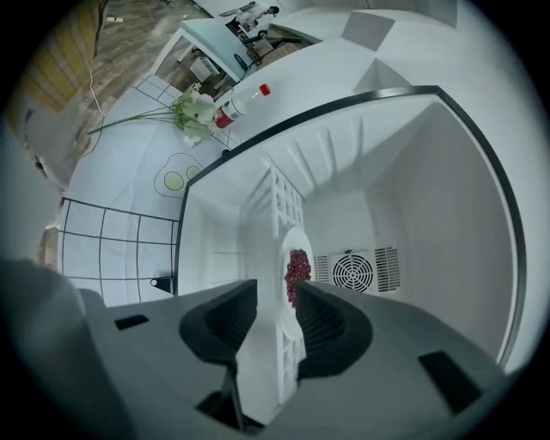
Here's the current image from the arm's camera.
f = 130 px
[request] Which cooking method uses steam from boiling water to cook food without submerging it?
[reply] Steaming
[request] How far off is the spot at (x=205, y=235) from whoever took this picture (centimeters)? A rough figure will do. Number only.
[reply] 24
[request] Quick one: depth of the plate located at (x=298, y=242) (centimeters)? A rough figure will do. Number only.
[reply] 19
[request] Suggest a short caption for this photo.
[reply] Gripper reaching into a white container
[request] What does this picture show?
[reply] A wide-angle view shows a gripper over an open white container holding a white dish of small red items, with flowers and a red-capped bottle on the surface beside it.
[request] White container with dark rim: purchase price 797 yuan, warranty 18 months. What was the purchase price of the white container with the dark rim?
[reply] 797 yuan
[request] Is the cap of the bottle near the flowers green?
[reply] No, the bottle's cap is red.
